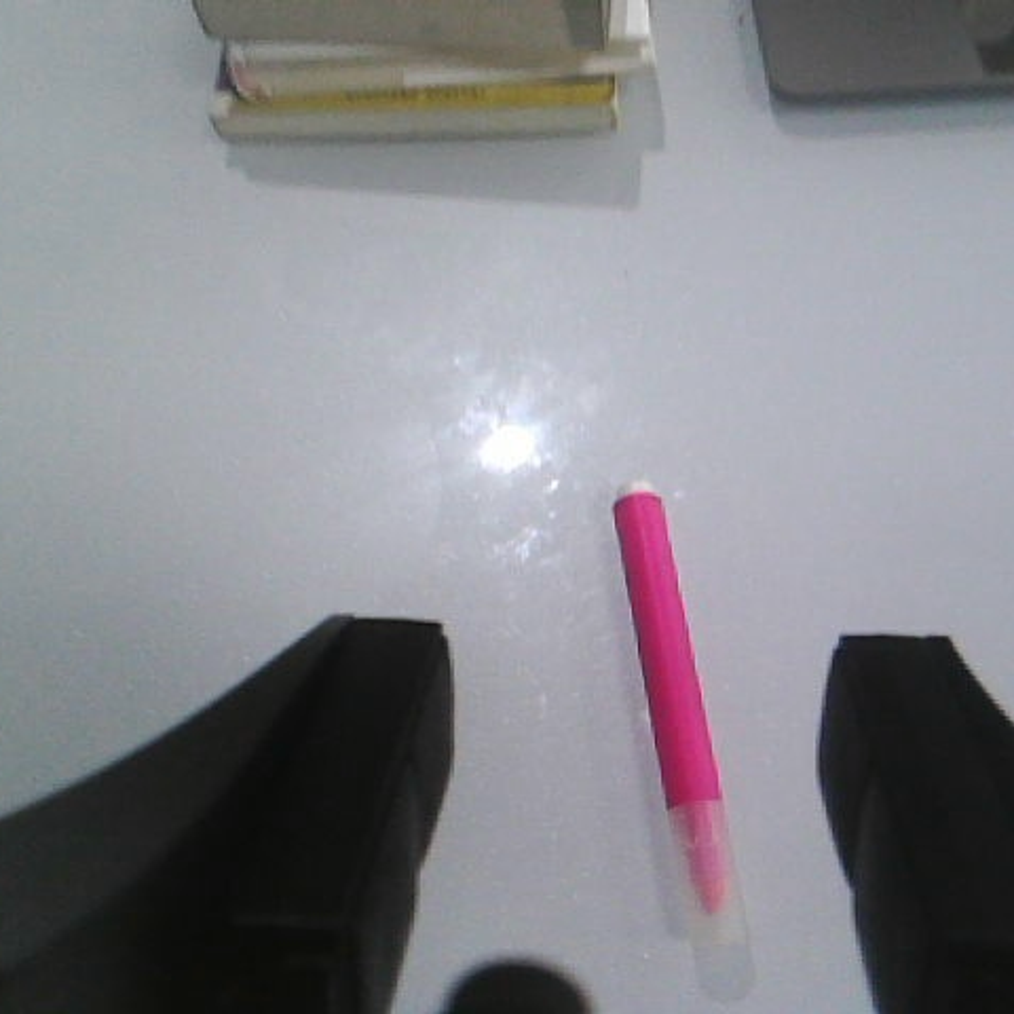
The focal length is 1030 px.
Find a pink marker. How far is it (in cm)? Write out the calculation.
Position in the image: (689, 770)
Endpoints: (632, 484), (722, 942)
Apparent span = √((722 − 632)² + (942 − 484)²) = 467 px
Actual span ≈ 12.9 cm
Distance from the camera = focal length × actual span ÷ apparent span = 1030 × 12.9 ÷ 467 = 28.5 cm
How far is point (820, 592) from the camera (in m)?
0.319
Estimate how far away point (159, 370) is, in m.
0.354
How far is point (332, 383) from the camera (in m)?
0.352
